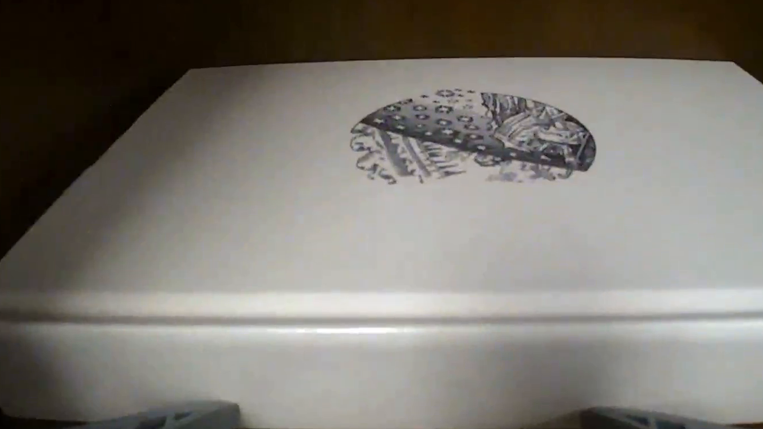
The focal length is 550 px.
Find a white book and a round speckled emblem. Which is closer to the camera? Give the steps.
White book: pixel (416, 241), depth: about 12.5 cm
Round speckled emblem: pixel (436, 134), depth: about 16.7 cm
Depths: 12.5 < 16.7
Closer to the camera: white book
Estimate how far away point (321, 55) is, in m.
0.231
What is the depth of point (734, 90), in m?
0.193
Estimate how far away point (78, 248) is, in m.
0.128
